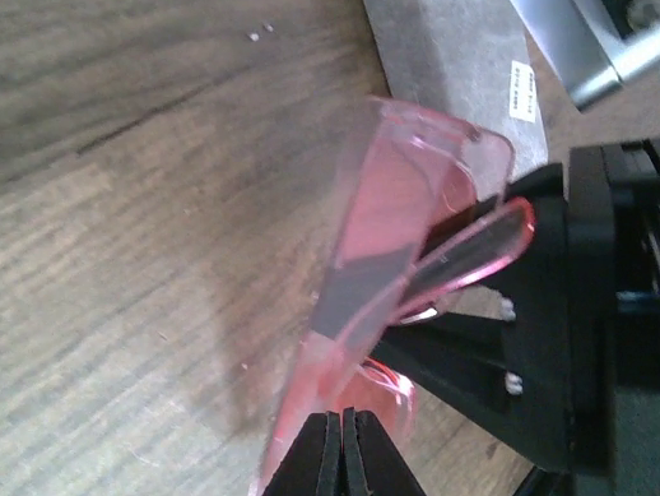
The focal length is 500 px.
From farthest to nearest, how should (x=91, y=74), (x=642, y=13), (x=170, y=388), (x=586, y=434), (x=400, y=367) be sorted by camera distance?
(x=170, y=388) > (x=91, y=74) > (x=400, y=367) > (x=586, y=434) > (x=642, y=13)

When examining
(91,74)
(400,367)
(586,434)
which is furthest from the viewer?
(91,74)

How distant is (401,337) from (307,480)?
0.284 ft

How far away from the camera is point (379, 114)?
0.405 ft

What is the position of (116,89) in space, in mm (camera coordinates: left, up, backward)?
(73, 54, -173)

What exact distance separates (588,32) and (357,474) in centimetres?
8.5

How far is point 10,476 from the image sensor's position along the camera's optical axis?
161mm

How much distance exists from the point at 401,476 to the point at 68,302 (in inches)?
5.60

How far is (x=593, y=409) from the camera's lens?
10.5cm

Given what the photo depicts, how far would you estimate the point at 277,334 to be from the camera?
0.702 ft

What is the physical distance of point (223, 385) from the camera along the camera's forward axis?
0.201 m

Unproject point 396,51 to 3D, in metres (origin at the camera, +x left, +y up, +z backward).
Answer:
(-0.030, 0.089, -0.227)

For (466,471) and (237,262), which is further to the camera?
(466,471)

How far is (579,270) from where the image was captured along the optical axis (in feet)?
0.315

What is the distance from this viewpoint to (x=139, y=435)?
0.183 meters

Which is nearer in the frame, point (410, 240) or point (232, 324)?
point (410, 240)

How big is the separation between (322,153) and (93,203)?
0.097m

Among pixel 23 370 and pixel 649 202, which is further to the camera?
pixel 23 370

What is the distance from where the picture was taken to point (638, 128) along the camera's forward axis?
0.387 m

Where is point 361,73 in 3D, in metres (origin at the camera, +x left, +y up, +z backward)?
(-0.015, 0.081, -0.232)

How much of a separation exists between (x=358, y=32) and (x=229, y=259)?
0.120m

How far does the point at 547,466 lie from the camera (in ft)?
0.393
